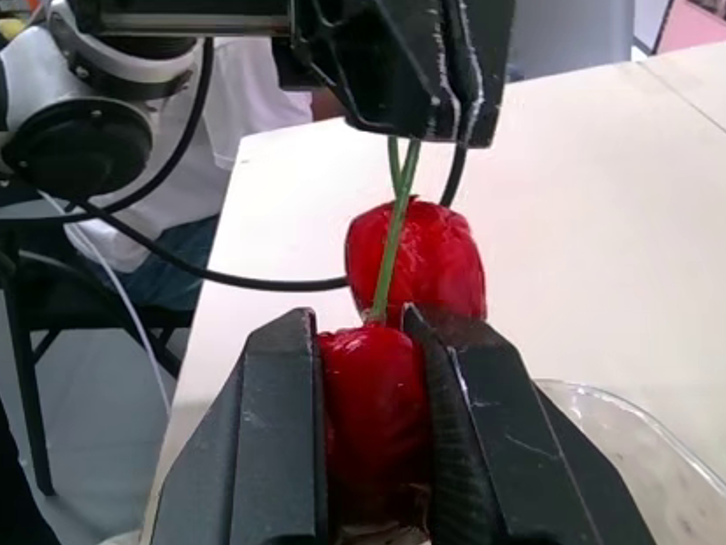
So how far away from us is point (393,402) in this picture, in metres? About 0.08 metres.
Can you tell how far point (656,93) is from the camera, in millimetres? About 607 millimetres.
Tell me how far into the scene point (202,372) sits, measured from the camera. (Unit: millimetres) About 373 millimetres.
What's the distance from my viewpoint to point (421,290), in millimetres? About 99 millimetres.
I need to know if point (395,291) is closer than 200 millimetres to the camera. Yes.
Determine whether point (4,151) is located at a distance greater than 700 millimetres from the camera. No.
